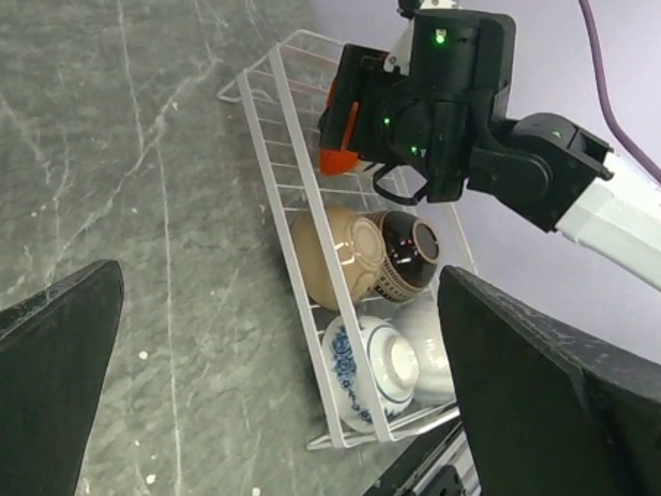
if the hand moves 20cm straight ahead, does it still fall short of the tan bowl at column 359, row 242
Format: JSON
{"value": true}
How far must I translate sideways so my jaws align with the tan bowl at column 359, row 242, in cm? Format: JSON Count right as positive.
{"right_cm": 7.0}
